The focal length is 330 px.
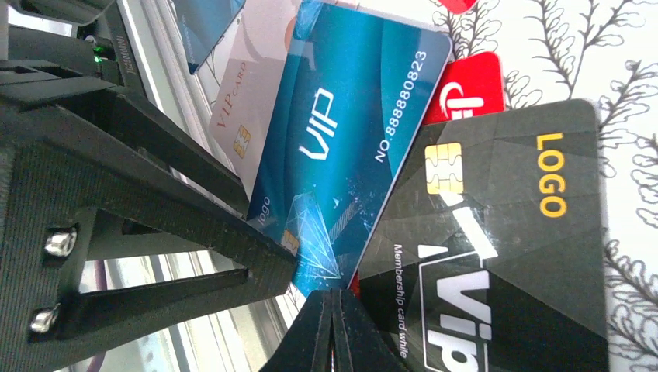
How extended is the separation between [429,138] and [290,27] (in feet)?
0.204

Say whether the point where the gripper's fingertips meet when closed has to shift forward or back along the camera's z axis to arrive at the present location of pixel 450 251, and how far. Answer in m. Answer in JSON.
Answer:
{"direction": "back", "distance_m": 0.021}

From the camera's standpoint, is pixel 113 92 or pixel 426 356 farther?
pixel 113 92

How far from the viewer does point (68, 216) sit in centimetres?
7.3

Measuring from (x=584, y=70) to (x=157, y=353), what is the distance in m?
0.241

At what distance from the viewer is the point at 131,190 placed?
0.076 metres

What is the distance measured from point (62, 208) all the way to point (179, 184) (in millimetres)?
25

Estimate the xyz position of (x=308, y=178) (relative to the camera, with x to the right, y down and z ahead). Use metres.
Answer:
(-0.007, -0.003, 0.103)

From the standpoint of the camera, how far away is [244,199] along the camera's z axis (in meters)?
0.132

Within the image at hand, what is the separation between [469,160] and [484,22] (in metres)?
0.028

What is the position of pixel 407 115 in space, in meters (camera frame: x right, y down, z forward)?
(0.018, -0.017, 0.078)

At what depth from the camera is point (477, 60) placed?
6.8cm

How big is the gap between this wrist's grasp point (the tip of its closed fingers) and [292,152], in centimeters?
5.0

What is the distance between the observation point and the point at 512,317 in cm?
6.6

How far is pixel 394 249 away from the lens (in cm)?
8.4

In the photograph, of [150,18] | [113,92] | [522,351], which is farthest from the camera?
[150,18]

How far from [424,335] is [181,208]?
0.067 metres

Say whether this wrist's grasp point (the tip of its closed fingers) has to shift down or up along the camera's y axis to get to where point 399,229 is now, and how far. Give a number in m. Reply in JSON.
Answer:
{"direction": "up", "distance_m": 0.024}

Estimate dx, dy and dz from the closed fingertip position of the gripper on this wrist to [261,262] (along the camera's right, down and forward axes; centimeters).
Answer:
(-2.3, -1.2, 0.5)

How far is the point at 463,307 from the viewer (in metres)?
0.073

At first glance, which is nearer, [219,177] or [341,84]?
[341,84]

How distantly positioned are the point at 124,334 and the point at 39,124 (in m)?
0.057

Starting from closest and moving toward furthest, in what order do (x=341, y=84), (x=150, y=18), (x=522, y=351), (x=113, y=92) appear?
(x=522, y=351), (x=341, y=84), (x=113, y=92), (x=150, y=18)

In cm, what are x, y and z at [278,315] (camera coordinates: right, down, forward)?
(-1.9, 4.7, 12.4)

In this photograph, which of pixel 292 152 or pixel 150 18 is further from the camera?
pixel 150 18

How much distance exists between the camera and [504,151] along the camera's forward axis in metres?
0.066

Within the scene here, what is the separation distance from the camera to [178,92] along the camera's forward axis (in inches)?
6.71
